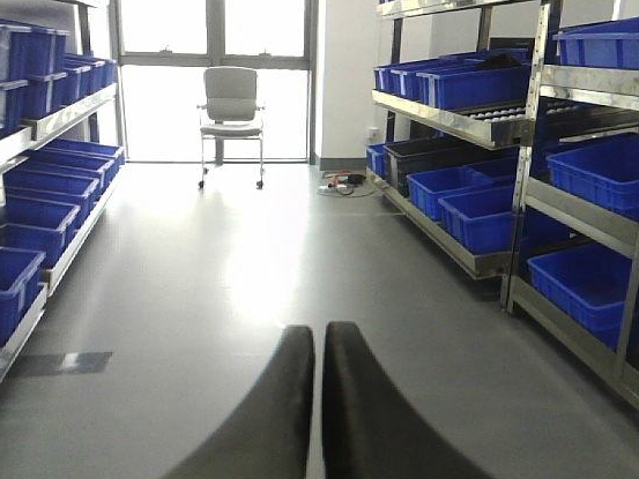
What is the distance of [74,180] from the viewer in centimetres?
277.8

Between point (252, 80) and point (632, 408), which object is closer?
point (632, 408)

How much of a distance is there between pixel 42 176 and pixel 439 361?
2.055 metres

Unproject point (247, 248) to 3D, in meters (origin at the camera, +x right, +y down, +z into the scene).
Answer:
(-0.372, 0.048, 2.971)

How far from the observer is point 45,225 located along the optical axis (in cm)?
237.2

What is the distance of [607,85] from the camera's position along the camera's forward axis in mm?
1673

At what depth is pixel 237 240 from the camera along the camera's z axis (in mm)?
3095

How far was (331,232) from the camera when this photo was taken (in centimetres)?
321.6

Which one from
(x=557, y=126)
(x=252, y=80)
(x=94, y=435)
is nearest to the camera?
(x=94, y=435)

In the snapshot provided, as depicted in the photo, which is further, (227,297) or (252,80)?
(252,80)

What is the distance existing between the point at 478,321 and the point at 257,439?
2.211m

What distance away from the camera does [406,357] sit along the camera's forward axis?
6.411 feet

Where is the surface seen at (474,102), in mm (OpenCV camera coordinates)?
(711, -632, 2600)

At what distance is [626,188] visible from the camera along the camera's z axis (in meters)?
1.625

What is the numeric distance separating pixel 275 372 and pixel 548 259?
2.194m

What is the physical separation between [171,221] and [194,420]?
198.6 centimetres

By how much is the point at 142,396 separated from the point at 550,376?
4.140ft

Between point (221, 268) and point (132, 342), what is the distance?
0.723 m

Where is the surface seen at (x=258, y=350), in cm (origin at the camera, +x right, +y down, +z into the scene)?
(-21.0, 38.2, 198.2)

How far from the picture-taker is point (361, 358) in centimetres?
10.2

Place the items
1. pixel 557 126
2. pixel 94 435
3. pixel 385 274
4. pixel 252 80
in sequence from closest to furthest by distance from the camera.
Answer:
pixel 94 435, pixel 557 126, pixel 385 274, pixel 252 80

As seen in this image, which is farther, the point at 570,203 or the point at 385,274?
the point at 385,274

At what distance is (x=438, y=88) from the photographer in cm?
260.8
